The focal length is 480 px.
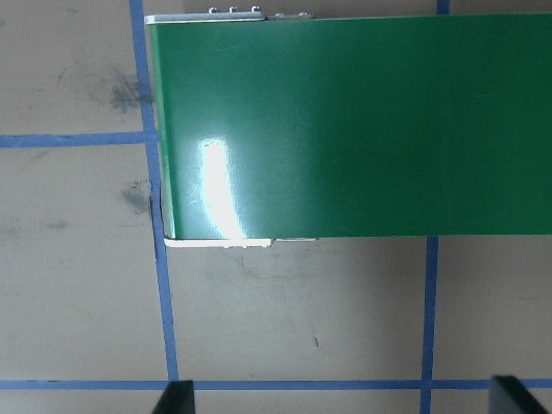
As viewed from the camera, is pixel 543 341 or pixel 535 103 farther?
pixel 543 341

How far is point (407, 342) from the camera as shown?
1.434 ft

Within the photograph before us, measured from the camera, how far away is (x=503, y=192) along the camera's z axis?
338 millimetres

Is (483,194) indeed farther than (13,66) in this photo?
No

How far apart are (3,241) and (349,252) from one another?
31.1cm

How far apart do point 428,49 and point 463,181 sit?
3.76 inches

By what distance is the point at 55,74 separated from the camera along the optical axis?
41.1 cm

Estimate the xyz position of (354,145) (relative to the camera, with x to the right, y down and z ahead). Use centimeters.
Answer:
(5.5, -4.4, 34.0)

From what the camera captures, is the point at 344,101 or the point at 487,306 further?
the point at 487,306

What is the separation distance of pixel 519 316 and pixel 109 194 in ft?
1.248

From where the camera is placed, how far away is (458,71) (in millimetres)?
324

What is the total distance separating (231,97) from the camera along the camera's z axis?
13.32 inches

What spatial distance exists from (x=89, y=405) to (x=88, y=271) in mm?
140

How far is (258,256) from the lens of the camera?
16.94 inches

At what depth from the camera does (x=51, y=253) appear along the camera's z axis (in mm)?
447

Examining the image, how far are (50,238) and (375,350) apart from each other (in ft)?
1.024

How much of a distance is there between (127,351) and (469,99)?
37.1 centimetres

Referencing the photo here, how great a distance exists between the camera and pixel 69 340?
1.527ft

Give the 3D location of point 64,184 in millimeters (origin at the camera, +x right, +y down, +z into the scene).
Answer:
(-184, -20, 432)

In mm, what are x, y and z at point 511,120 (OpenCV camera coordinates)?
(164, -60, 328)

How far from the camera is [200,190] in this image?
354mm

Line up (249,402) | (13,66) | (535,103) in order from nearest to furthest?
(535,103)
(13,66)
(249,402)

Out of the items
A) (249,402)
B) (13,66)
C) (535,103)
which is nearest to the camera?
(535,103)
